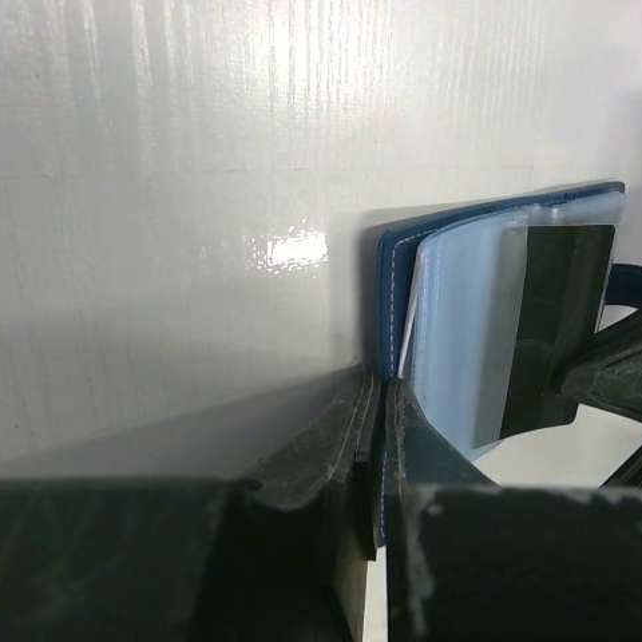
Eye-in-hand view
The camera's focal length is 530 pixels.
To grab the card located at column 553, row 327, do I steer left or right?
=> right
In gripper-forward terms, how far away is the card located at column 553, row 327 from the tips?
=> approx. 47 mm
